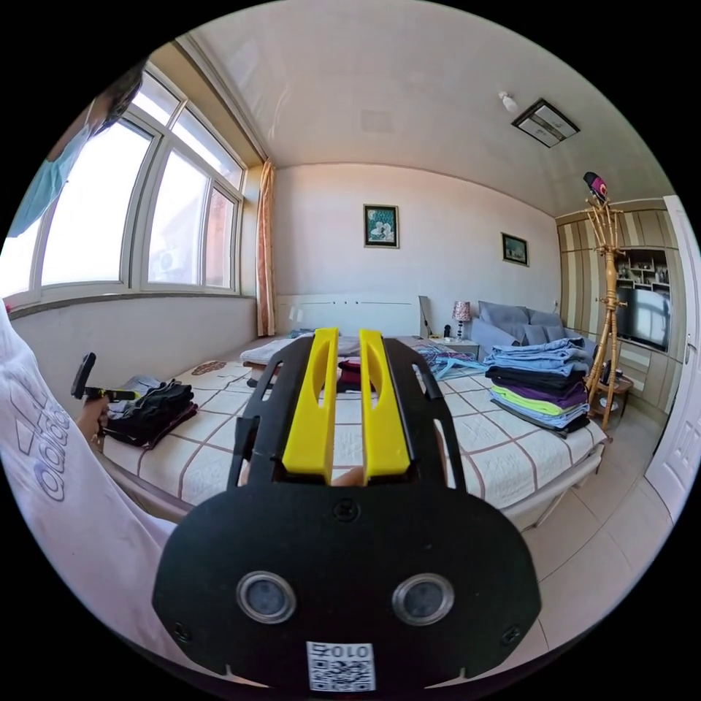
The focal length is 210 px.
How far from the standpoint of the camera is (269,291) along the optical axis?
2.082 m

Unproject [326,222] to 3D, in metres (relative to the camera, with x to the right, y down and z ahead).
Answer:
(-0.302, -1.642, 2.191)

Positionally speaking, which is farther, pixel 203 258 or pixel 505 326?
pixel 505 326

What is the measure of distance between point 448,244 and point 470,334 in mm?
1175

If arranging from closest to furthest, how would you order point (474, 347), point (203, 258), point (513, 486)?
point (513, 486) → point (203, 258) → point (474, 347)

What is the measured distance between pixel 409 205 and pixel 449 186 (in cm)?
72.8

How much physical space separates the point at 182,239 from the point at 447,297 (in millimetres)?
2912

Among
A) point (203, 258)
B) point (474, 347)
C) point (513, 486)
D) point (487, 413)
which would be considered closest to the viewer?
point (513, 486)

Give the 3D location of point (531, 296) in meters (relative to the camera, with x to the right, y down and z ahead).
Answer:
(2.783, -0.940, 2.357)

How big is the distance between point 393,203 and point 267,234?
5.172 feet

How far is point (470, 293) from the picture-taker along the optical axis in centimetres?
238.0

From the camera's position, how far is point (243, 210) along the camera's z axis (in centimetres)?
191.5

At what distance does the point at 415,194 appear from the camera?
6.825 ft

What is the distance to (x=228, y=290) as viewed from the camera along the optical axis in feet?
6.294

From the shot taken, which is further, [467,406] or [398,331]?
[398,331]

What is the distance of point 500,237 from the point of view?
2.169 m

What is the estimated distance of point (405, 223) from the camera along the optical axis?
7.188 feet

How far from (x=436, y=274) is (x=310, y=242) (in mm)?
1604

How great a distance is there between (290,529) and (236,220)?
2802 mm

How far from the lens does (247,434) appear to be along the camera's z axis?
6.7cm

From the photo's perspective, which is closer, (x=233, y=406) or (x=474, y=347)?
(x=233, y=406)

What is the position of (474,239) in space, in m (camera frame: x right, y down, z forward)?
(1.656, -1.570, 2.203)

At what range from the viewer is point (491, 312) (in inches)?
85.62
